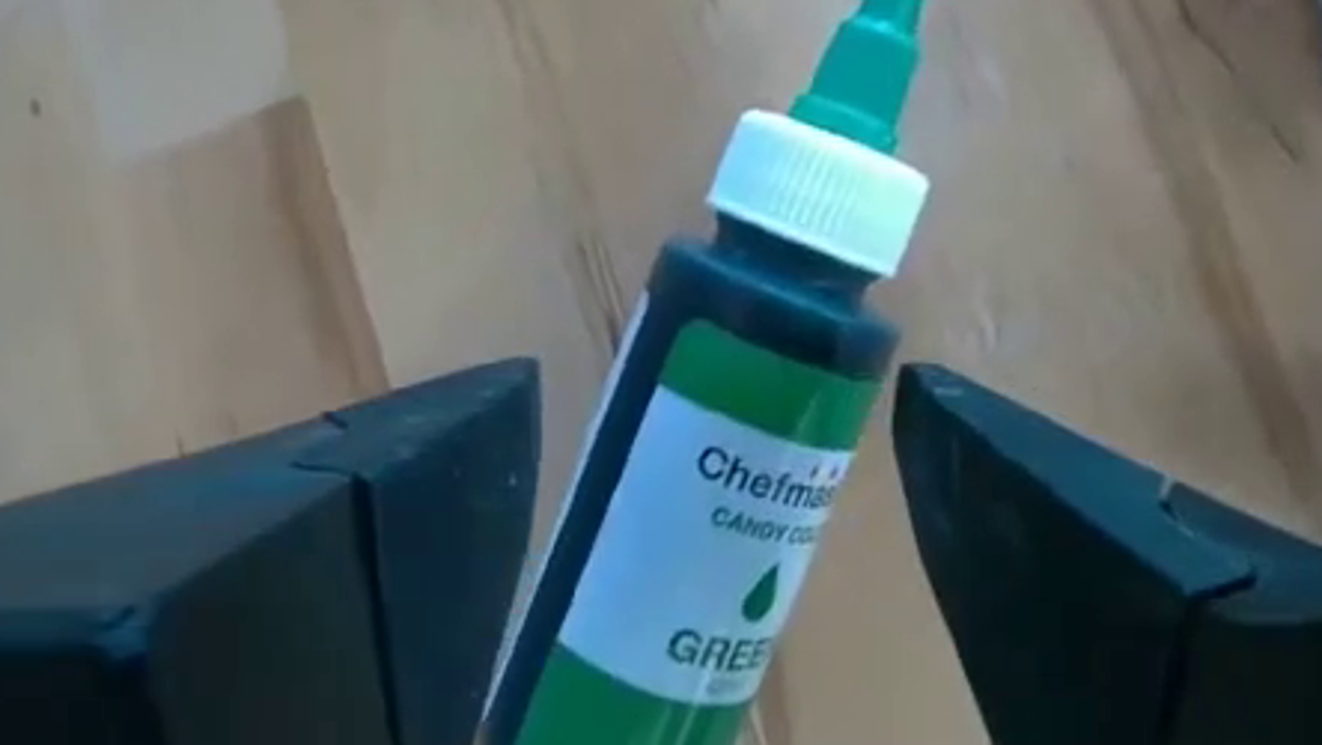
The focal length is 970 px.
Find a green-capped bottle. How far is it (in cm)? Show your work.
Location: (757, 439)
Endpoints: (629, 334), (864, 428)
Apparent span = √((864 - 629)² + (428 - 334)²) = 253 px
True span ≈ 3.2 cm
Depth = focal length × true span / apparent span = 970 × 3.2 / 253 = 12.3 cm
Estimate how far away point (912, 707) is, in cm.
14.7
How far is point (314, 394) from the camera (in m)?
0.170
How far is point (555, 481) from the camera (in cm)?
16.1
